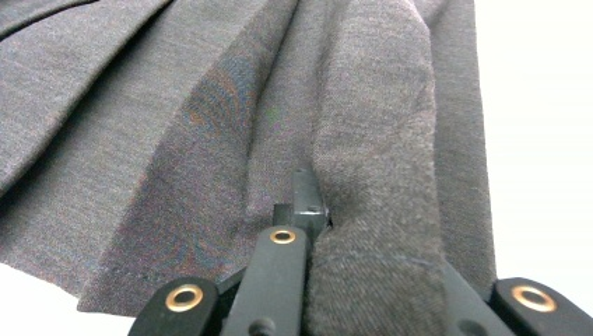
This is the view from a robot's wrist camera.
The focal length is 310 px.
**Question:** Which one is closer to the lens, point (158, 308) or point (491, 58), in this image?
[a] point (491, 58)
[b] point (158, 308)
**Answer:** b

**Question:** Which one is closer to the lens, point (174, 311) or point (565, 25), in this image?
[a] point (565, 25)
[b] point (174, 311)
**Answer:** b

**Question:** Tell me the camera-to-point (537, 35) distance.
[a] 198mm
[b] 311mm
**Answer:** a

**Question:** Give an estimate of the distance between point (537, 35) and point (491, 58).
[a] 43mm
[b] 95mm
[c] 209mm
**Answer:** a

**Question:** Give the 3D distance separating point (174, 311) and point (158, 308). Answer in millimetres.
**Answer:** 3mm

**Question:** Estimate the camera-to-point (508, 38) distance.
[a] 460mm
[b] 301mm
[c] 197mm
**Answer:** c

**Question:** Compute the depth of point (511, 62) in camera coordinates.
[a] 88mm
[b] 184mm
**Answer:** b

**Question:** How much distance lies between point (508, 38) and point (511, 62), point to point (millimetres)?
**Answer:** 25mm

